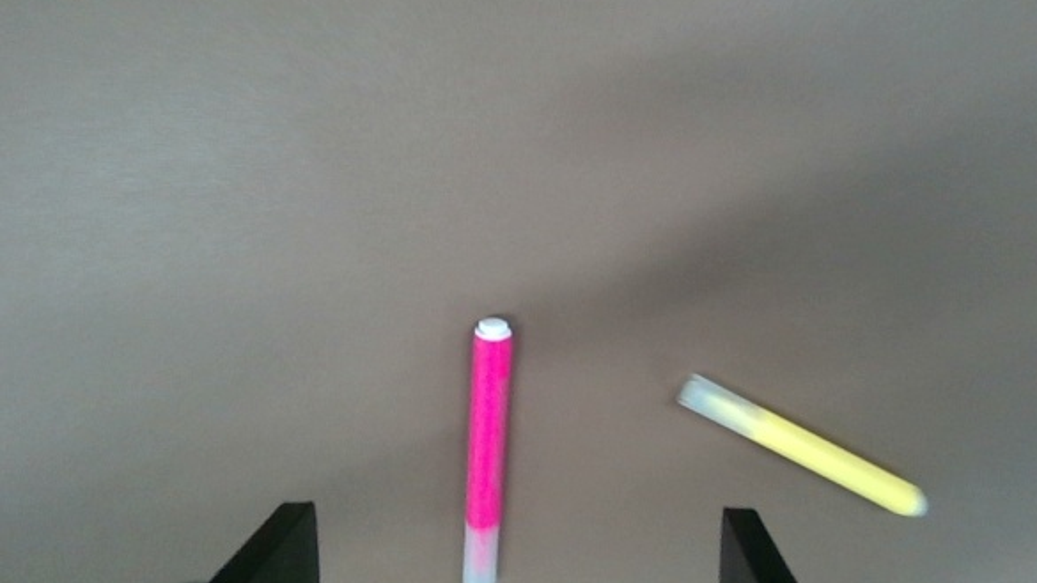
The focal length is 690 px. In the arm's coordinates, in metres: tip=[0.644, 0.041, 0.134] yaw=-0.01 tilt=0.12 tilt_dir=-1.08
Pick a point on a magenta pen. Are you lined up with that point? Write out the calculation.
Magenta pen: pixel (493, 334)
Spot straight below the gripper: (524, 342)
Offset right in the image: about -0.012 m
Offset up in the image: about 0.007 m
Image right, in the arm's axes = (cos(yaw), sin(yaw)) = (cos(-0.01), sin(-0.01)) = (1.000, -0.010)
Image up, in the arm's axes = (-sin(yaw), cos(yaw)) = (0.010, 1.000)
Move = offset right * image right + offset up * image up = -0.012 * (1.000, -0.010) + 0.007 * (0.010, 1.000) = (-0.012, 0.007) m
New position = tip + move = (0.644, 0.041) + (-0.012, 0.007) = (0.632, 0.048) m
Length of the move = sqrt((-0.012)^2 + 0.007^2) = 0.014 m
Lined up (within 0.02 m)? 0.014 < 0.02, so yes
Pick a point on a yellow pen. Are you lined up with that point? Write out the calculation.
Yellow pen: pixel (750, 420)
Spot straight below the gripper: (524, 342)
Offset right in the image: about 0.100 m
Offset up in the image: about -0.039 m
Image right, in the arm's axes = (cos(yaw), sin(yaw)) = (cos(-0.01), sin(-0.01)) = (1.000, -0.010)
Image up, in the arm's axes = (-sin(yaw), cos(yaw)) = (0.010, 1.000)
Move = offset right * image right + offset up * image up = 0.100 * (1.000, -0.010) + (-0.039) * (0.010, 1.000) = (0.100, -0.040) m
New position = tip + move = (0.644, 0.041) + (0.100, -0.040) = (0.744, 0.001) m
Length of the move = sqrt(0.100^2 + (-0.040)^2) = 0.108 m
Lined up (within 0.02 m)? 0.108 >= 0.02, so no
